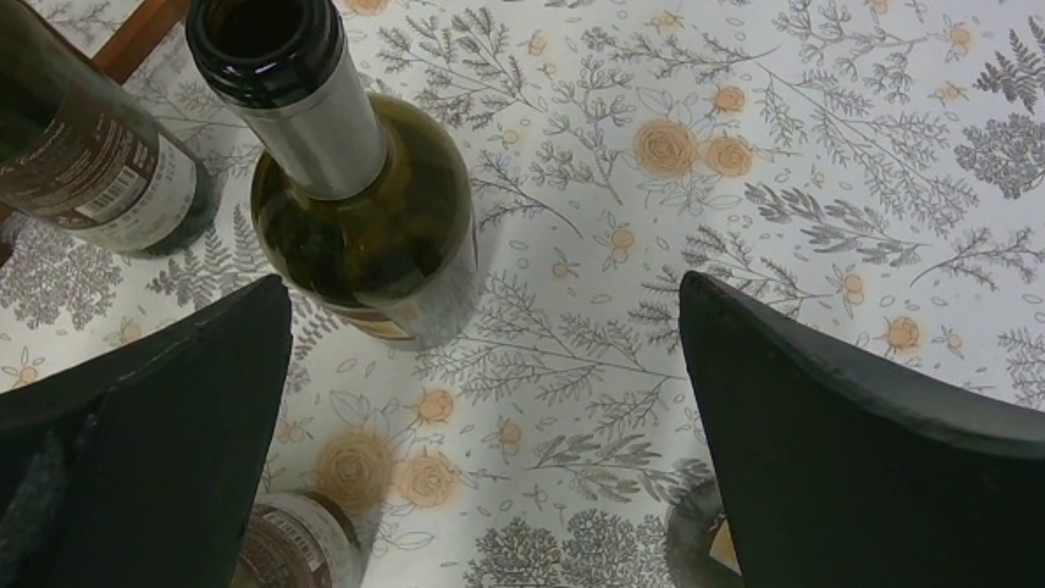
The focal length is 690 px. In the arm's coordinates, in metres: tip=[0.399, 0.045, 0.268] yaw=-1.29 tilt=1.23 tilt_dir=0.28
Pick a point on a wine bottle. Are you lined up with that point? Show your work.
Wine bottle: pixel (297, 571)
Where the gripper would land if lowered straight down: (488, 398)
Offset right in the picture ≈ -0.071 m
Offset up in the picture ≈ -0.072 m
Picture right, in the arm's axes = (cos(yaw), sin(yaw)) = (cos(-1.29), sin(-1.29)) = (0.277, -0.961)
Picture up, in the arm's axes = (-sin(yaw), cos(yaw)) = (0.961, 0.277)
Move = offset right × picture right + offset up × picture up = -0.071 × (0.277, -0.961) + (-0.072) × (0.961, 0.277) = (-0.089, 0.048) m
Goal = tip + move = (0.399, 0.045) + (-0.089, 0.048) = (0.310, 0.093) m
Distance to move = √((-0.089)² + 0.048²) = 0.101 m
Lined up (within 0.02 m)? 0.101 ≥ 0.02, so no
